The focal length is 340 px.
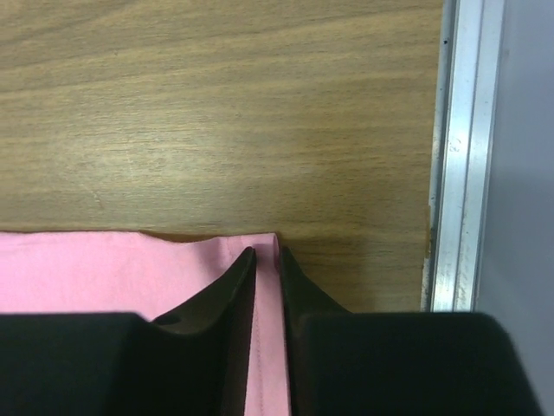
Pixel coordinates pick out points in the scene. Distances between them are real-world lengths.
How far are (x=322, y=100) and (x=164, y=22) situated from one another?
0.075m

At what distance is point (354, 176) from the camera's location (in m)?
0.144

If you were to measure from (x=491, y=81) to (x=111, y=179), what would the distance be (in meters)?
0.168

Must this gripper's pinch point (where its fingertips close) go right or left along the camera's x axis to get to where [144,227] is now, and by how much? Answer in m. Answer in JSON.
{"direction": "left", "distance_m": 0.059}

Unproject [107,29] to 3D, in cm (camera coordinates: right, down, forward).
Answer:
(-7.5, -8.0, 14.9)

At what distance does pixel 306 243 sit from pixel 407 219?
4.4 centimetres

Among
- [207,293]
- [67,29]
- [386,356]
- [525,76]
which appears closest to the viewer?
[386,356]

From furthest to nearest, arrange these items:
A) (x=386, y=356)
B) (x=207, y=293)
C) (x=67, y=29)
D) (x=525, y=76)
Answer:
1. (x=67, y=29)
2. (x=525, y=76)
3. (x=207, y=293)
4. (x=386, y=356)

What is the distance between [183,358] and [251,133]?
0.370 ft

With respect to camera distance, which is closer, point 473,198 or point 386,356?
point 386,356

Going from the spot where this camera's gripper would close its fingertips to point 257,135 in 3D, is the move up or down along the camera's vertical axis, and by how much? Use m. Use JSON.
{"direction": "up", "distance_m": 0.051}

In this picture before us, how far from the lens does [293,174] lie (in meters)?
0.148

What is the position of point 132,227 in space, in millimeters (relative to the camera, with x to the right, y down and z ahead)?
(-71, 8, 164)

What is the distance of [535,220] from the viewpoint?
13.3 centimetres

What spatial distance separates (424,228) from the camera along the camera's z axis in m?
0.143

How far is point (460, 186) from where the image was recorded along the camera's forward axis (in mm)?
140

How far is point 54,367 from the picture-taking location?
0.102ft

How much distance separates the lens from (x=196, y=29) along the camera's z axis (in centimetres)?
14.3

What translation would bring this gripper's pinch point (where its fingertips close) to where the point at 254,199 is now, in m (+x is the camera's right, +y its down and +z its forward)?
(-0.006, -0.024, 0.003)

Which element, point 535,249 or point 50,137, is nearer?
point 535,249

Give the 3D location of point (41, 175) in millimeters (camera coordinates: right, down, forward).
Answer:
(-117, -17, 166)

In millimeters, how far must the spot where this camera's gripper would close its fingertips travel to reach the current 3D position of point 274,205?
22

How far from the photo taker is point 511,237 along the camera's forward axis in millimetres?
138

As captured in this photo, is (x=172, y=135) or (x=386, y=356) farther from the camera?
(x=172, y=135)

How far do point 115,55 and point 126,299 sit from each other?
11.5 cm

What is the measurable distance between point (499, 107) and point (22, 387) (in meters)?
0.159

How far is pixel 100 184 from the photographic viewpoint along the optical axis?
0.162 meters
